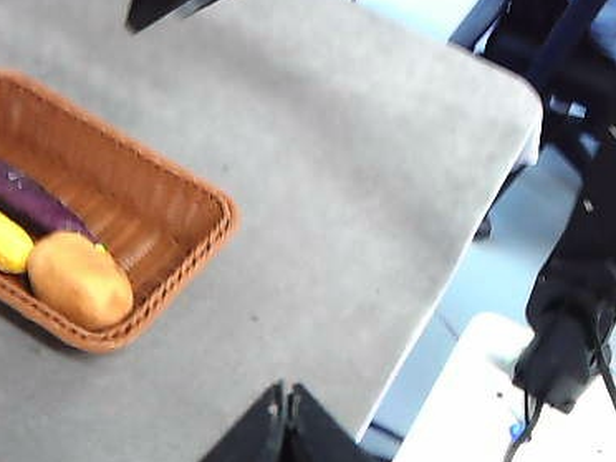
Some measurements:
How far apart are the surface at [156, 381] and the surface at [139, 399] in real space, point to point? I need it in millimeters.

20 mm.

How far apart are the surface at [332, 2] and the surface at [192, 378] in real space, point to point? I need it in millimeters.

598 mm.

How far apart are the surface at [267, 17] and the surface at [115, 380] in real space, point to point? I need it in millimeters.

544 mm.

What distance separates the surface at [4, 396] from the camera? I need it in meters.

0.567 m.

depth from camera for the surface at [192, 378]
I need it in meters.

0.611 m.

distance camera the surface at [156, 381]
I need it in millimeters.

601 mm.

